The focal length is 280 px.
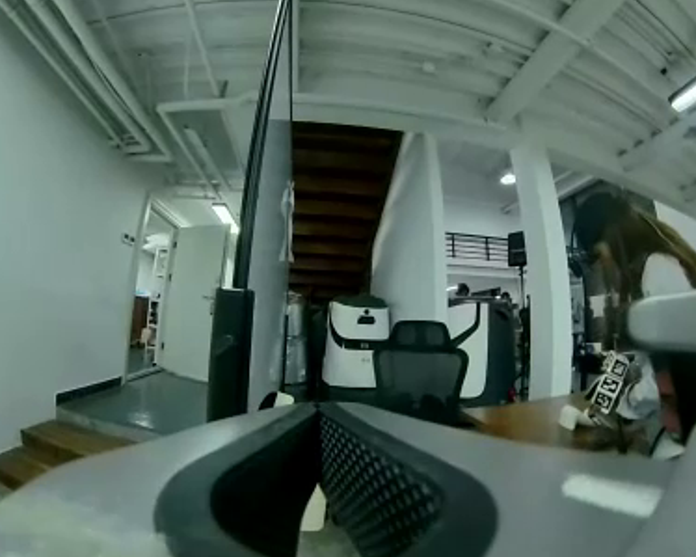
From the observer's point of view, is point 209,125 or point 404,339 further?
point 209,125

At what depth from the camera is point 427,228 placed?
213.4 centimetres

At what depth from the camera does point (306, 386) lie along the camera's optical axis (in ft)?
8.132

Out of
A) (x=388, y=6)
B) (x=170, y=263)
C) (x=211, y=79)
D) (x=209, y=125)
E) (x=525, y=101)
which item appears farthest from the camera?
(x=170, y=263)

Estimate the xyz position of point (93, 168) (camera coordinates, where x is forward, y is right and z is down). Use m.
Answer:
(1.672, -2.104, -0.908)

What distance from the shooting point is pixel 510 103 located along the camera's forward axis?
1842 millimetres

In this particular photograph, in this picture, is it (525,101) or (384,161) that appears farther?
(384,161)

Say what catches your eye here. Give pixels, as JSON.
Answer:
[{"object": "whiteboard", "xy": [267, 189]}]

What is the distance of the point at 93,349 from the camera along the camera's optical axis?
1894 millimetres

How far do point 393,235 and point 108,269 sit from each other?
281.3 cm

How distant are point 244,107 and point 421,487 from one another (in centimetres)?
229.9

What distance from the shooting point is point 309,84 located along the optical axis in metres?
1.781

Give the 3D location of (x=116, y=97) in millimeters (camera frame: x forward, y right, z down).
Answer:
(1354, -1618, -1291)

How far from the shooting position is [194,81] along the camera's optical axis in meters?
1.684

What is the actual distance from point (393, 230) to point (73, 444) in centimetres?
311.4

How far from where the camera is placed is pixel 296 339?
2.497 meters

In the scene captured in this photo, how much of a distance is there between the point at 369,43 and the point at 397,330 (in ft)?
6.037

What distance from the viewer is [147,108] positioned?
1.681 meters
